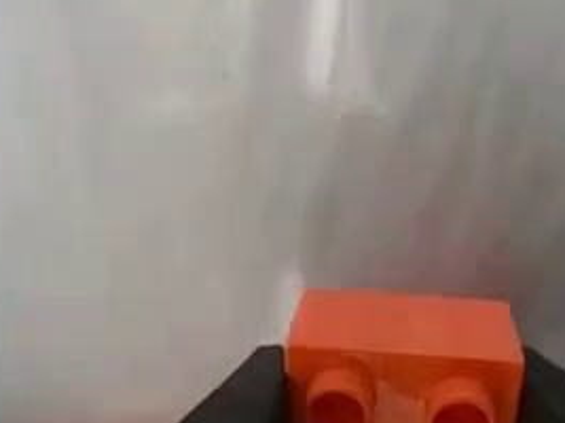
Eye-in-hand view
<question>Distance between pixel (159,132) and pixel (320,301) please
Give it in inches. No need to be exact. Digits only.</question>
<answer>2</answer>
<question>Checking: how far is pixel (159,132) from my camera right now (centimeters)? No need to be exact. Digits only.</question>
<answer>12</answer>
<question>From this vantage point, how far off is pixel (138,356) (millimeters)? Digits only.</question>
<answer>136</answer>
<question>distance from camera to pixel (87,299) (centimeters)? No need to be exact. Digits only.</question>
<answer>14</answer>
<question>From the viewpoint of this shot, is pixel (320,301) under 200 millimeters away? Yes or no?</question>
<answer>Yes.</answer>
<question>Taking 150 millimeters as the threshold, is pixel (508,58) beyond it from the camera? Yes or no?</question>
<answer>No.</answer>
